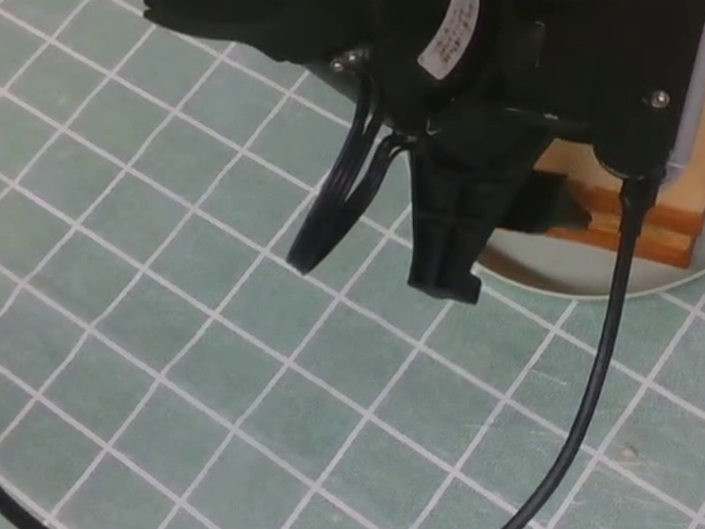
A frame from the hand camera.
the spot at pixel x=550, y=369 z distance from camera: 500 mm
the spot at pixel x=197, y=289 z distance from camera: 565 mm
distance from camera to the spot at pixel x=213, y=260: 570 mm
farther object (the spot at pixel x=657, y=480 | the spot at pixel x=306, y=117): the spot at pixel x=306, y=117
